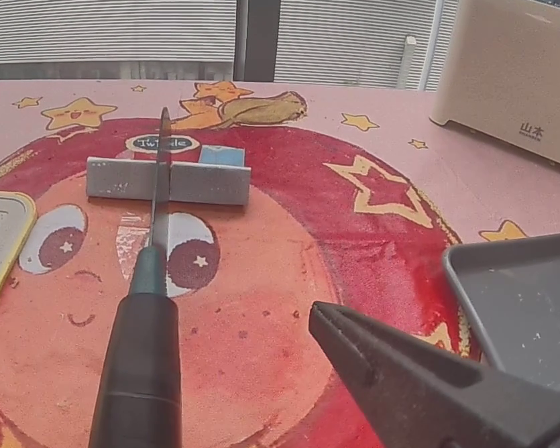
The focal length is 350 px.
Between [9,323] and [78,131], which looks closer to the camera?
[9,323]

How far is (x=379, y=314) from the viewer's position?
0.197 metres

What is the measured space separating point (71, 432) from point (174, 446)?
0.069m

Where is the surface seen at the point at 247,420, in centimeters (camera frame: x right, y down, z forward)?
(-0.8, 8.2, 14.3)

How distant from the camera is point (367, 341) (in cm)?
9.1

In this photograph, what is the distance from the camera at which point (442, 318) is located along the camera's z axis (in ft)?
0.661

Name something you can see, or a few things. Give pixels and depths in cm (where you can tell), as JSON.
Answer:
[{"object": "dark grey square plate", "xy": [544, 304]}, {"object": "knife", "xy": [138, 383], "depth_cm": 8.6}, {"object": "small grey rack", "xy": [168, 179], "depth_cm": 22.3}]

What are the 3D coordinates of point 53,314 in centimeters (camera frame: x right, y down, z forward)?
(-10.6, 5.1, 14.9)

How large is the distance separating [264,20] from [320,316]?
0.645m

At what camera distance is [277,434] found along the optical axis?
14.2 cm

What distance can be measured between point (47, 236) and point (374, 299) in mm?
194

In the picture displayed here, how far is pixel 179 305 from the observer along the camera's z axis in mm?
176

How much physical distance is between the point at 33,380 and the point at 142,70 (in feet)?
2.711

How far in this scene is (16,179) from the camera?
210 millimetres

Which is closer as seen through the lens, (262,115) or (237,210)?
(237,210)

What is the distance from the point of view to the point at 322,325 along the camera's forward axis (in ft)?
0.349

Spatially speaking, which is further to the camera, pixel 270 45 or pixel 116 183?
pixel 270 45

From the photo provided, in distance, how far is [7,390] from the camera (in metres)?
0.116
